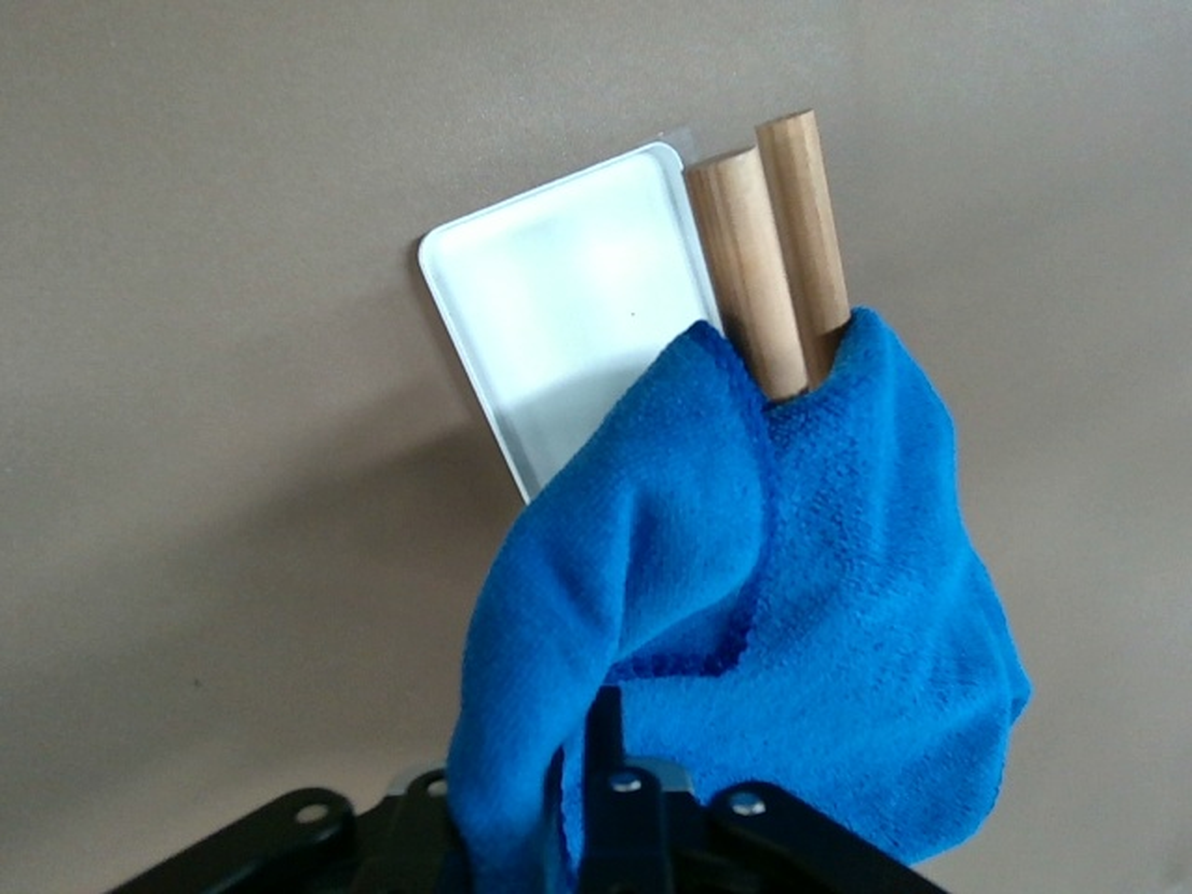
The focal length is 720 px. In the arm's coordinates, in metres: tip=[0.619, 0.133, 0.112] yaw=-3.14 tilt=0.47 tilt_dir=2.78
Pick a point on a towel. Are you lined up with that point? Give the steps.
Towel: at (850, 596)
Spot straight below the gripper: (439, 556)
Error right in the picture ≈ 0.057 m
Error up in the picture ≈ 0.032 m, ignoring height (the point only appears below the landing spot because of the viewpoint)
Picture right, in the arm's axes = (cos(yaw), sin(yaw)) = (cos(-3.14), sin(-3.14)) = (-1.000, -0.002)
Picture up, in the arm's axes = (-sin(yaw), cos(yaw)) = (0.002, -1.000)
Move = error right × picture right + error up × picture up = 0.057 × (-1.000, -0.002) + 0.032 × (0.002, -1.000) = (-0.057, -0.032) m
New position = tip + move = (0.619, 0.133) + (-0.057, -0.032) = (0.562, 0.101) m
Distance to move = √((-0.057)² + (-0.032)²) = 0.065 m
Lined up (within 0.02 m)? 0.065 ≥ 0.02, so no
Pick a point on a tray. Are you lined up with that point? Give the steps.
Tray: at (557, 315)
Spot straight below the gripper: (439, 556)
Error right in the picture ≈ 0.050 m
Error up in the picture ≈ 0.085 m
Picture right, in the arm's axes = (cos(yaw), sin(yaw)) = (cos(-3.14), sin(-3.14)) = (-1.000, -0.002)
Picture up, in the arm's axes = (-sin(yaw), cos(yaw)) = (0.002, -1.000)
Move = error right × picture right + error up × picture up = 0.050 × (-1.000, -0.002) + 0.085 × (0.002, -1.000) = (-0.050, -0.085) m
New position = tip + move = (0.619, 0.133) + (-0.050, -0.085) = (0.569, 0.048) m
Distance to move = √((-0.050)² + (-0.085)²) = 0.099 m
Lined up (within 0.02 m)? 0.099 ≥ 0.02, so no
